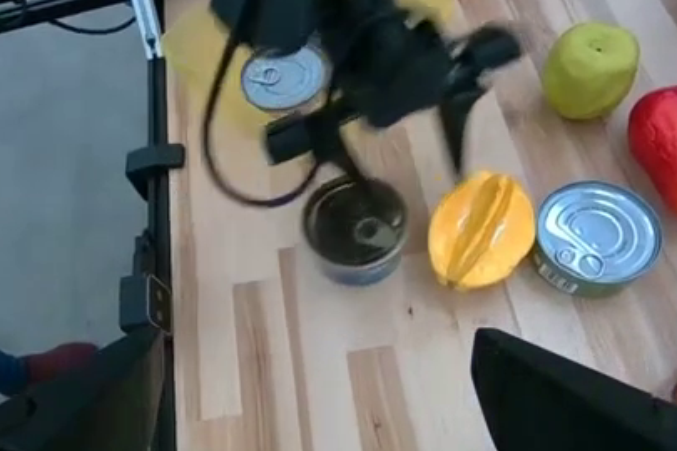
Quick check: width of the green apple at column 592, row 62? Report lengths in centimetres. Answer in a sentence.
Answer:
From the image, the width of the green apple at column 592, row 62 is estimated at 6.6 centimetres.
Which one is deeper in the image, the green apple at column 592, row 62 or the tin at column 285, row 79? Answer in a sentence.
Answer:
Ranking the tin at column 285, row 79 and the green apple at column 592, row 62 by depth, the farther comes out as the tin.
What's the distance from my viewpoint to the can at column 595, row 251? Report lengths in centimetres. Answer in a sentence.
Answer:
The estimated depth of the can at column 595, row 251 from the camera is 39.4 centimetres.
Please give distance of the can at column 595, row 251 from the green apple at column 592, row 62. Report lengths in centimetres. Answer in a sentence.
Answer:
A straight line from the can at column 595, row 251 to the green apple at column 592, row 62 would be 15.5 centimetres long.
